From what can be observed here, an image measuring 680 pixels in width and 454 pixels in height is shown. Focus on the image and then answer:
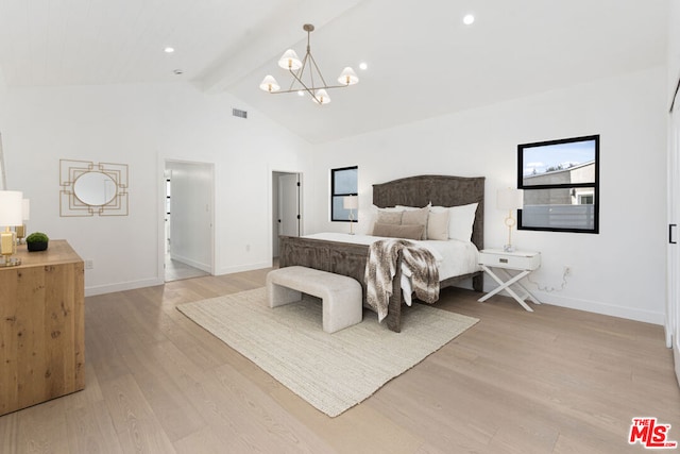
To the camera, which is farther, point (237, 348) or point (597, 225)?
point (597, 225)

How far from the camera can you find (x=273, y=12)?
3.33 m

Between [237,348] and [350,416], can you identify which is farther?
[237,348]

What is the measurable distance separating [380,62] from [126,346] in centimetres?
393

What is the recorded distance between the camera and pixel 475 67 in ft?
12.1

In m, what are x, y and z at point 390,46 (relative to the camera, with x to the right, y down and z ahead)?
(0.56, -2.00, 3.65)

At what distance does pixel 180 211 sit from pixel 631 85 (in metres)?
7.35

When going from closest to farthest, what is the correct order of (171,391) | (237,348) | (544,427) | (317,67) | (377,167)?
1. (544,427)
2. (171,391)
3. (237,348)
4. (317,67)
5. (377,167)

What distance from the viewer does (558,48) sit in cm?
319

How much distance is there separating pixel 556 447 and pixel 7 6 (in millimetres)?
4123

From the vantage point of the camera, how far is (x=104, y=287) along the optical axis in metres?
4.41

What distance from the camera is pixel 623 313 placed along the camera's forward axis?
3445mm

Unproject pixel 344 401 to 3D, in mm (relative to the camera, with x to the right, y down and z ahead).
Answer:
(29, 1042, 1970)

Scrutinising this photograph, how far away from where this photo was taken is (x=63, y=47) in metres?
2.97

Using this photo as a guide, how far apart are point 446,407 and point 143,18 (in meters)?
3.74

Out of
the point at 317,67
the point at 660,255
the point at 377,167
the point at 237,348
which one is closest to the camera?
the point at 237,348

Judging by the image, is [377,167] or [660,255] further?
[377,167]

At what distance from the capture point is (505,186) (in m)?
4.23

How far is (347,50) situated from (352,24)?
397 millimetres

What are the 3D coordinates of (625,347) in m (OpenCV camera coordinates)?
(2.37, 1.00, 2.74)

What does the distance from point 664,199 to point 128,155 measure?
20.6ft

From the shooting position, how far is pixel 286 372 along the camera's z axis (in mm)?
2301

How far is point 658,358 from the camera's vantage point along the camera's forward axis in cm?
252
